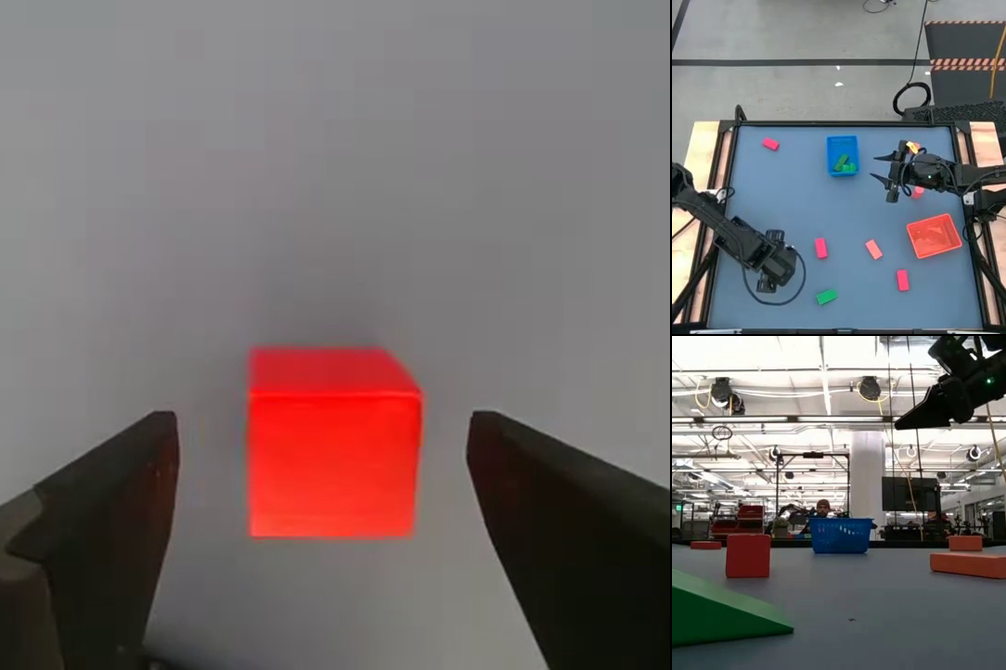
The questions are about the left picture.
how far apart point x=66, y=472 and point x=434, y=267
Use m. Around 0.088 m, point to point.
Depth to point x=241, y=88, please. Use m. Somewhere near 0.121 m.
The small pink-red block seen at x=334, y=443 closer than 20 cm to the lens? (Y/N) Y.
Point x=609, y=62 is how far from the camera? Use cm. Maybe 13.1 cm.
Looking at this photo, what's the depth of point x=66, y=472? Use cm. Around 7.7 cm.
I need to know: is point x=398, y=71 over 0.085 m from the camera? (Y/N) Y.
